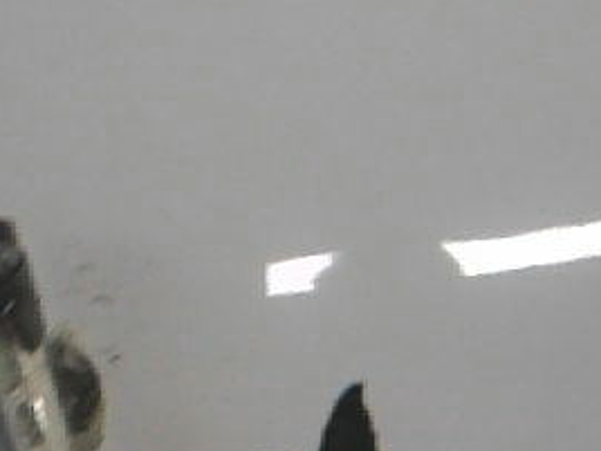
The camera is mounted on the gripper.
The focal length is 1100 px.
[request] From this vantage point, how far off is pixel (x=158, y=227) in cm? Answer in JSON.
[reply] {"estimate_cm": 34.6}
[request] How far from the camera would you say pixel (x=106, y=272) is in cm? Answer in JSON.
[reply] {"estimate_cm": 34.3}
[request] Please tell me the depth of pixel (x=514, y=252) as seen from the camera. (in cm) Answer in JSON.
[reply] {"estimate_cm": 35.2}
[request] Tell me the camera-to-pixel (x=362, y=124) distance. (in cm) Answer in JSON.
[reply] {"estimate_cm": 35.6}
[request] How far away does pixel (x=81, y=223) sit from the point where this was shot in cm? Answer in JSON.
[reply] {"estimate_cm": 34.5}
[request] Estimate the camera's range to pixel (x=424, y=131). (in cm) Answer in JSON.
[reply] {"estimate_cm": 35.7}
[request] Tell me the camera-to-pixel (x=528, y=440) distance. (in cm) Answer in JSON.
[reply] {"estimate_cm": 34.3}
